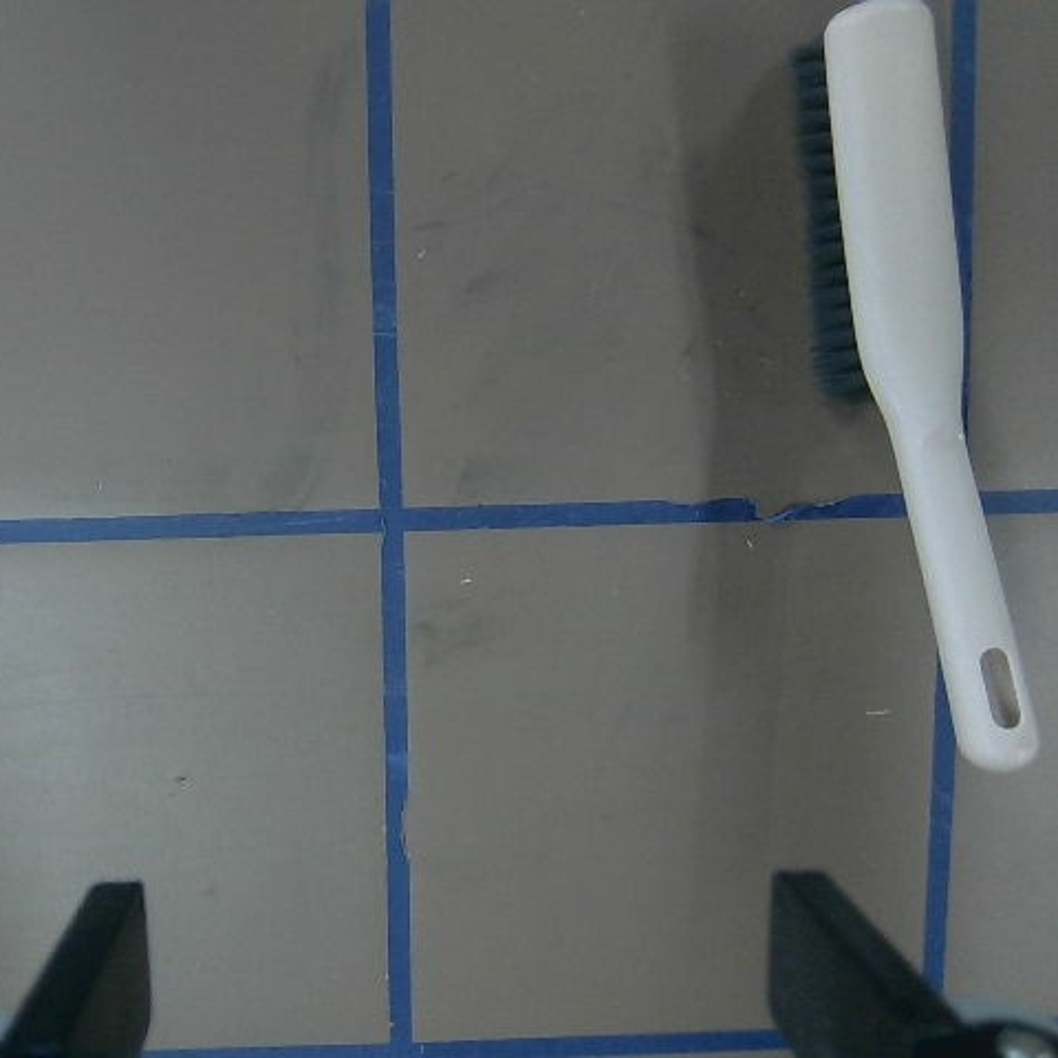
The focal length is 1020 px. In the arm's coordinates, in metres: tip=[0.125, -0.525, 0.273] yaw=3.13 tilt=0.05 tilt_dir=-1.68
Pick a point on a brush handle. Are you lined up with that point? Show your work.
Brush handle: at (986, 688)
Going straight down, the gripper lands at: (405, 635)
Error right in the image: about 0.199 m
Error up in the image: about -0.010 m
Image right, in the arm's axes = (cos(yaw), sin(yaw)) = (cos(3.13), sin(3.13)) = (-1.000, 0.012)
Image up, in the arm's axes = (-sin(yaw), cos(yaw)) = (-0.012, -1.000)
Move = error right * image right + error up * image up = 0.199 * (-1.000, 0.012) + (-0.010) * (-0.012, -1.000) = (-0.199, 0.012) m
Target = tip + move = (0.125, -0.525) + (-0.199, 0.012) = (-0.074, -0.513) m
Distance to move = sqrt((-0.199)^2 + 0.012^2) = 0.199 m
Lined up (within 0.02 m)? 0.199 >= 0.02, so no
